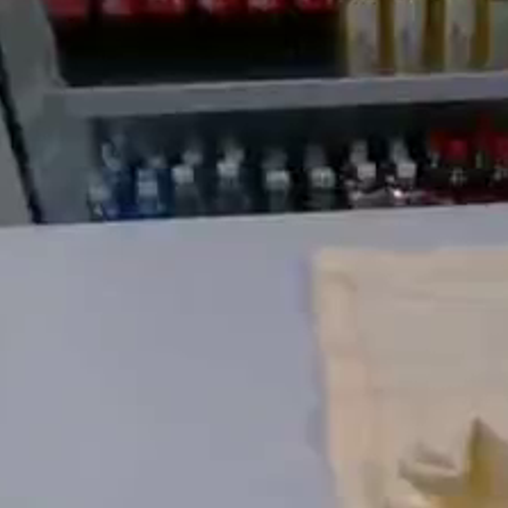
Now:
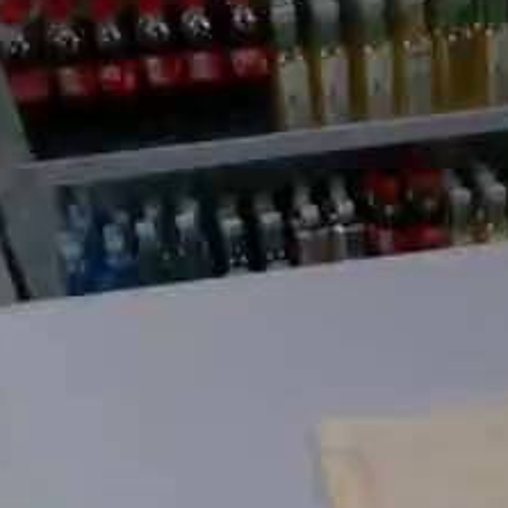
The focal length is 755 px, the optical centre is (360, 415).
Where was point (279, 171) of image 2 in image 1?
[336, 125]
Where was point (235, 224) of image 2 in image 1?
[282, 178]
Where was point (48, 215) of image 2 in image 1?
[78, 151]
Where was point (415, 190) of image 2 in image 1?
[485, 157]
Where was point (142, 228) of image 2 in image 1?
[180, 175]
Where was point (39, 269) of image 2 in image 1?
[63, 210]
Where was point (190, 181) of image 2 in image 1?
[236, 126]
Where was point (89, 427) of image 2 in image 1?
[80, 392]
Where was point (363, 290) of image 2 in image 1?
[455, 244]
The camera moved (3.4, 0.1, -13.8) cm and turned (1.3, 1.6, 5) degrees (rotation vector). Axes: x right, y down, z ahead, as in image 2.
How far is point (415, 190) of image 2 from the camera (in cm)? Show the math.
Same point in image 1: (485, 157)
Lens distortion: small
Without the rotation = (485, 157) rotated by (-1.3, -1.6, -5) degrees = (441, 168)
Parallax in x = 441 - 415 = 26 px
Pixels from centre = 441 - 360 = 81 px
Depth = (focal length * move right - pixels from centre * move ahead) / parallax = (755 * 3.4 - 81 * (-13.8)) / 26 = (2567 - (-1117.8)) / 26 = 3684.8 / 26 = 141.7 cm
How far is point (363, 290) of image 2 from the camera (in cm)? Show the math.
Same point in image 1: (455, 244)
Lens distortion: small
Without the rotation = (455, 244) rotated by (-1.3, -1.6, -5) degrees = (419, 256)
Parallax in x = 419 - 363 = 56 px
Pixels from centre = 419 - 360 = 59 px
Depth = (focal length * move right - pixels from centre * move ahead) / parallax = (755 * 3.4 - 59 * (-13.8)) / 56 = (2567 - (-814.2)) / 56 = 3381.2 / 56 = 60.4 cm
